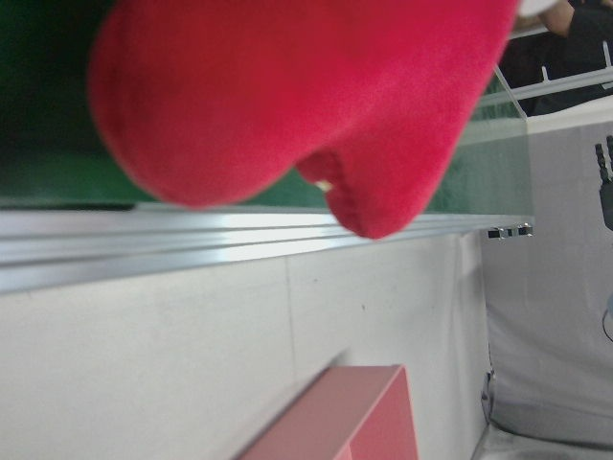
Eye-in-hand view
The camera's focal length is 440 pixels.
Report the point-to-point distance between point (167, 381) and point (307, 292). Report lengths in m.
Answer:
0.238
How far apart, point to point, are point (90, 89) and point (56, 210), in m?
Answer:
0.033
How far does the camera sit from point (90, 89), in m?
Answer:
0.114
